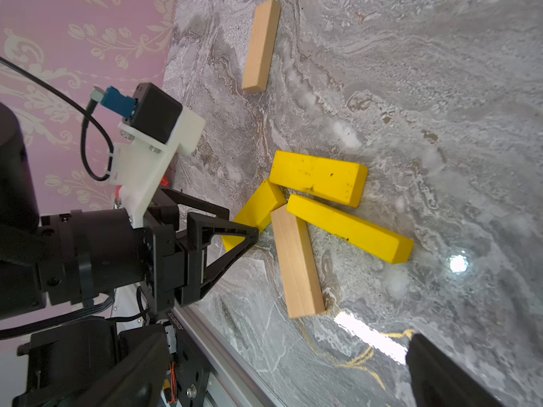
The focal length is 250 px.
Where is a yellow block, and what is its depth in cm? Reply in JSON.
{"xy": [388, 245], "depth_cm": 14.4}
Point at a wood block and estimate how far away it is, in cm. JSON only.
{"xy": [295, 253], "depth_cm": 21.0}
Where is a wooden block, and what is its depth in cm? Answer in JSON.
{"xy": [266, 22], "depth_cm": 27.0}
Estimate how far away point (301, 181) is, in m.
0.213
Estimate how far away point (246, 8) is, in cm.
32.5
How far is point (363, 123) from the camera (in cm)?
19.5
